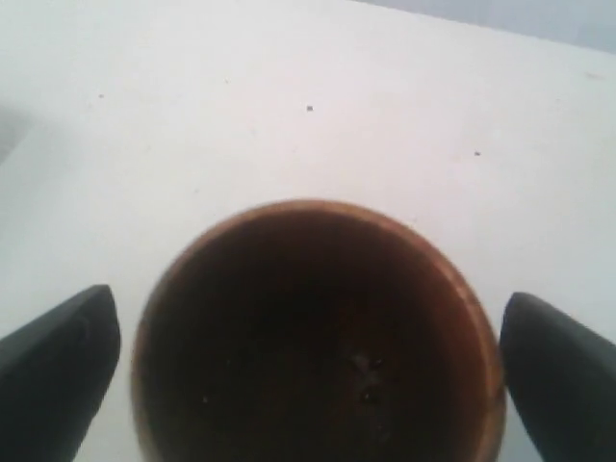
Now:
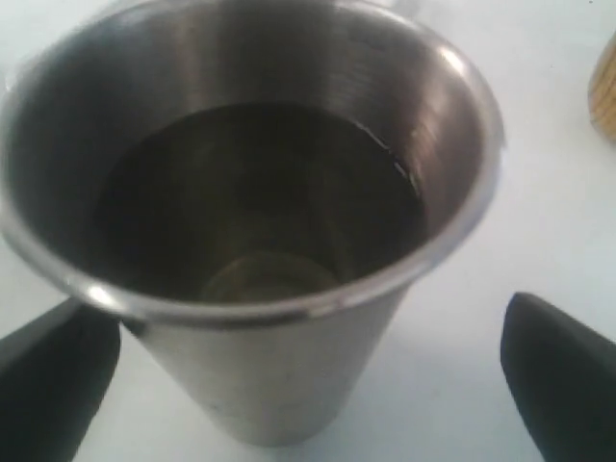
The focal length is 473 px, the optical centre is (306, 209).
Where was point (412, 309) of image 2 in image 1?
out of view
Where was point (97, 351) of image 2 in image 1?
on the gripper
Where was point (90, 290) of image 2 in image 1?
moved
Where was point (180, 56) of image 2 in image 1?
out of view
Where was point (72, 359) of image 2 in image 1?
on the gripper
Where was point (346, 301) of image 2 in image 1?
moved
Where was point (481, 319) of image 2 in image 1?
out of view
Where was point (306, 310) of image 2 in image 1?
moved
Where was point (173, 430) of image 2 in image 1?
out of view
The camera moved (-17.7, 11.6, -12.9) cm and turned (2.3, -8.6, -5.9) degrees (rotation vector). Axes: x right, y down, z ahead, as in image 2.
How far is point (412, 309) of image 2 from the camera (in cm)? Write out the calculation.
In image 1: out of view, so can't triangulate
Estimated depth ~ 19.4 cm
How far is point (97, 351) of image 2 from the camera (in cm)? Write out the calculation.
In image 1: it moves with the camera, so can't triangulate
Estimated depth ~ 10.9 cm
